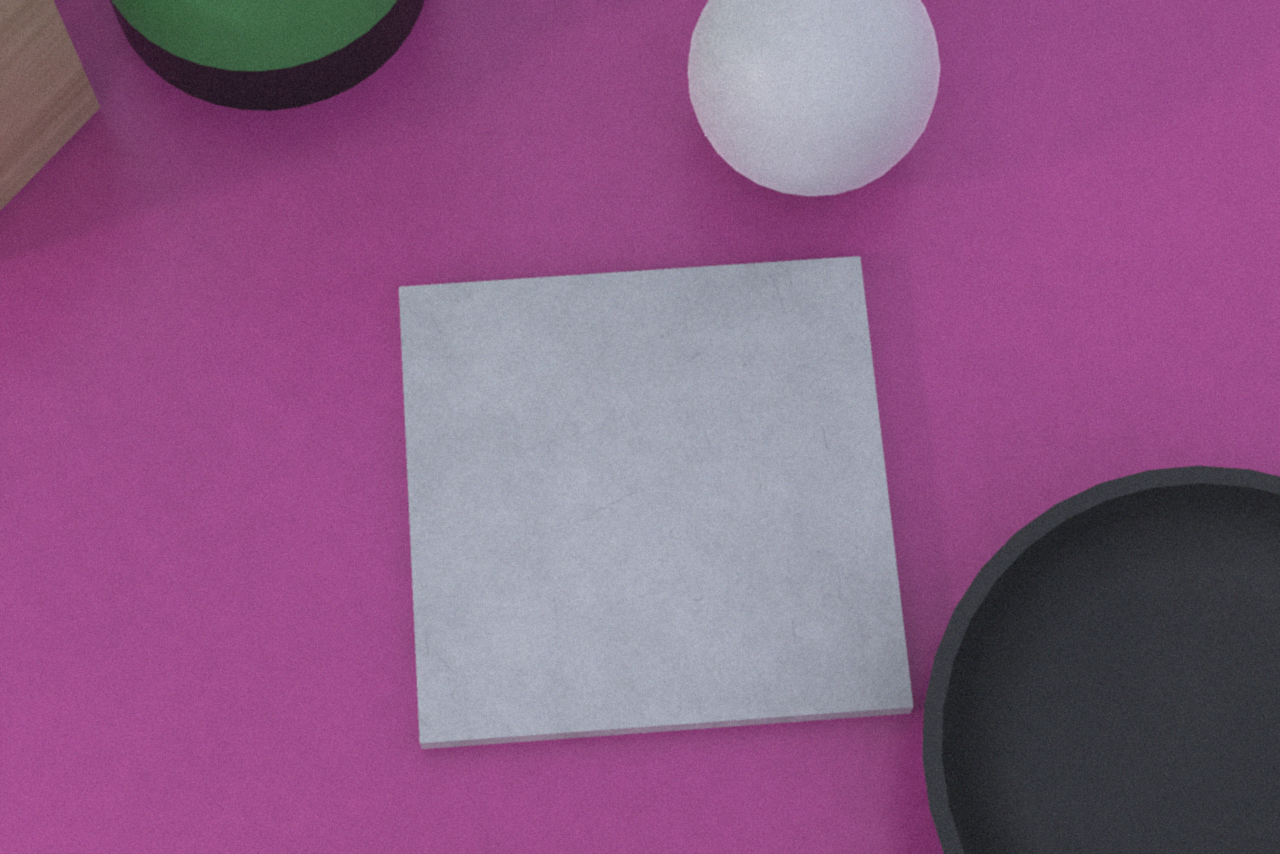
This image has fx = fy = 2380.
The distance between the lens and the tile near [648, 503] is 396 mm.
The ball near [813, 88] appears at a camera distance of 385 mm.
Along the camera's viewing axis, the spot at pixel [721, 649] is 388 mm out.
